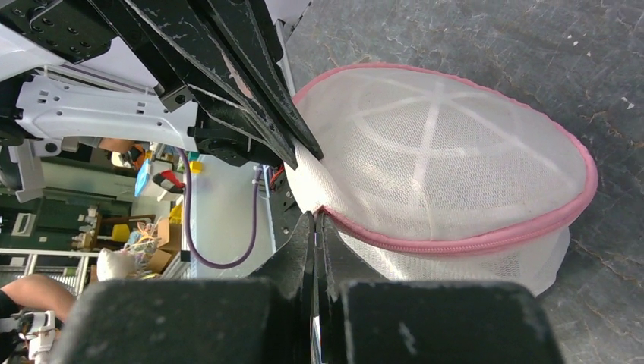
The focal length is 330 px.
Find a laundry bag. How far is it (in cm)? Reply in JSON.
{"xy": [450, 182], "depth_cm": 13.4}
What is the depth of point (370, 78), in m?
0.181
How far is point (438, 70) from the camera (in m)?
0.322
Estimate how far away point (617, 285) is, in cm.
19.0
